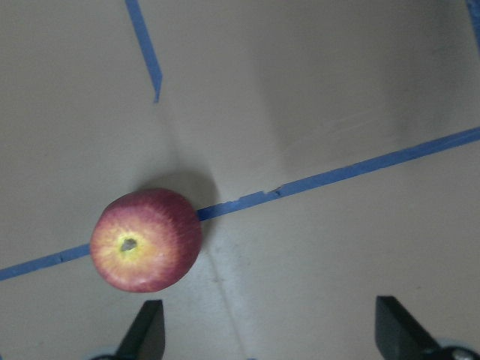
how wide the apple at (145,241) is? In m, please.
0.077 m.

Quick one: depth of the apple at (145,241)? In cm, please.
23.2 cm.

